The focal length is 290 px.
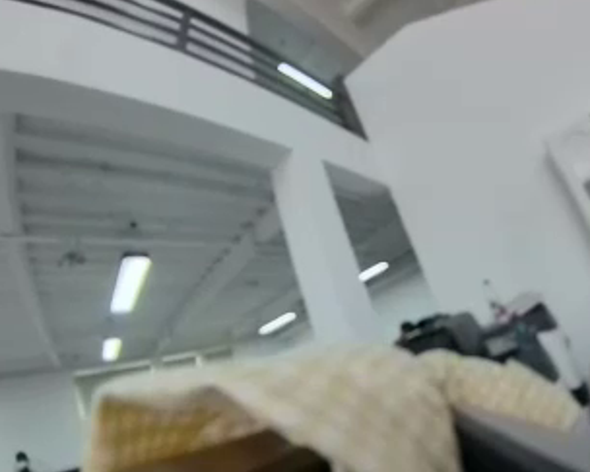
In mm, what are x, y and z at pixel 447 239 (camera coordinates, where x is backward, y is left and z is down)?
(-1825, -1038, 15)

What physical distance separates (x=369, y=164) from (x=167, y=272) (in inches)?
94.27

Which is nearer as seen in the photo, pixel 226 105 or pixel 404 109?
pixel 226 105

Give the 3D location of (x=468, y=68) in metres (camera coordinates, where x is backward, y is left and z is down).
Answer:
(-1.785, -1.197, -1.318)

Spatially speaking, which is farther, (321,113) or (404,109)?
(321,113)

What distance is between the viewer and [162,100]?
127.5 cm

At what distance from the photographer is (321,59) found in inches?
184.05

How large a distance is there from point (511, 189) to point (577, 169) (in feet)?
1.443

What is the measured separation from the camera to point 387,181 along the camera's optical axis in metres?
2.281

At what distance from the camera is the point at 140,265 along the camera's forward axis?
2.210 metres

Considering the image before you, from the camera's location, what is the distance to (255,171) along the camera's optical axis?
2.219 meters

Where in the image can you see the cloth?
(363, 436)

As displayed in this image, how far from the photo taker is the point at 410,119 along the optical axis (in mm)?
2166

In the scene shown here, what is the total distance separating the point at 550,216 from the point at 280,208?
161.2 cm

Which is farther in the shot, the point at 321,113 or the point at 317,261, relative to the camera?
the point at 321,113

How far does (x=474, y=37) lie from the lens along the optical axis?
1765 mm

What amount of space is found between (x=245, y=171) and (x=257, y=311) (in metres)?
3.877

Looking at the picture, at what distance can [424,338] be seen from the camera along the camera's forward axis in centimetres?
59.7
